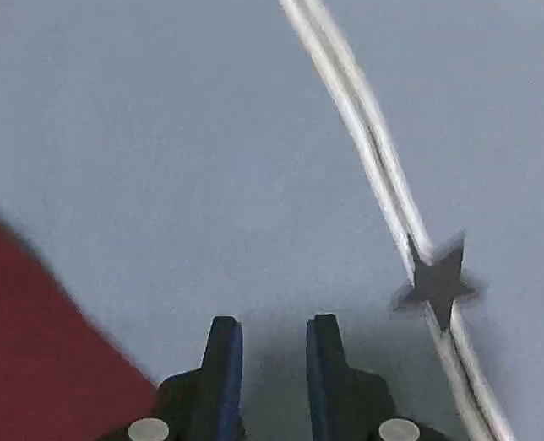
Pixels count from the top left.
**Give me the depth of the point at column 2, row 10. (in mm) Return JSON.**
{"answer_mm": 222}

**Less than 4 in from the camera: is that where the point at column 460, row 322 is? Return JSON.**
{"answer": false}

